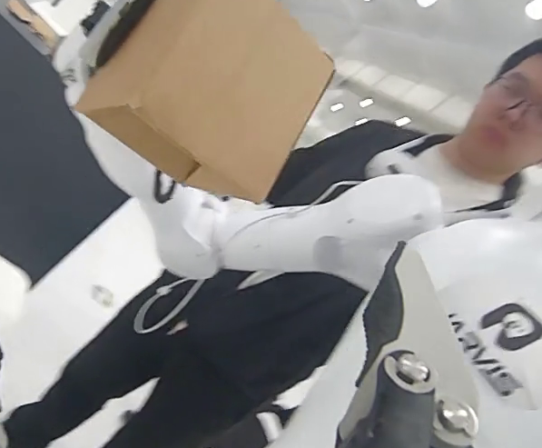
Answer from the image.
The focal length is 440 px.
**Question:** Depth check: is the spot at pixel column 411, row 290 in front of the spot at pixel column 221, row 343 from the camera's point of view? Return a boolean.
**Answer:** true

**Question:** What's the depth to the spot at pixel column 44, row 84? Report lengths in inches. Leave out the unit.
**Answer:** 40.1

**Question:** Does the spot at pixel column 316, row 91 sit beyond the 15 inches mark from the camera? Return a boolean.
**Answer:** false

**Question:** How far do you reckon the spot at pixel column 221, row 343 is from the spot at pixel column 367, row 273? Report lengths in inches. Leave out the unit.
**Answer:** 14.8

**Question:** So how far away from us is the spot at pixel column 367, row 273 in this picture? Report lengths in inches. Leave out the unit.
**Answer:** 22.6

**Question:** Please report the distance between the lens and the spot at pixel column 415, row 443. Report lengths in inches. Leave out the unit.
**Answer:** 3.1

**Question:** How far into the scene is the spot at pixel column 379, row 409, counting from the camera? Report lengths in inches. Leave out the unit.
**Answer:** 3.3

**Question:** Length of the straight line joining the spot at pixel column 415, row 443 and the spot at pixel column 411, row 290? Report lengths in inches. Leave out the unit.
**Answer:** 1.6

